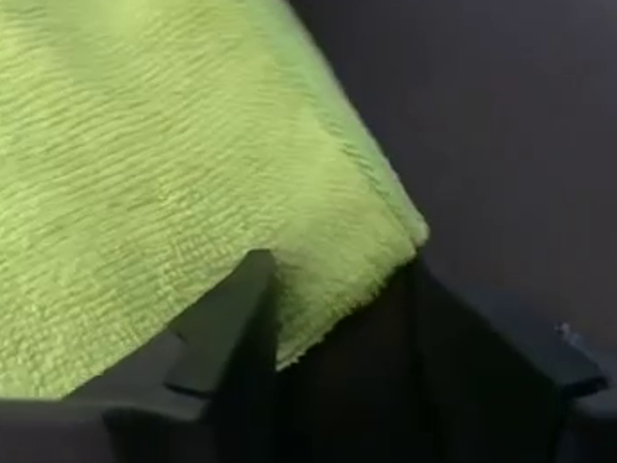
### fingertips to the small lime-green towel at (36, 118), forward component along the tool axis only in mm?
21

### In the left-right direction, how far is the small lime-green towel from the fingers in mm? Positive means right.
-64

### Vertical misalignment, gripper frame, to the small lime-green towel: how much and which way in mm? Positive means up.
28

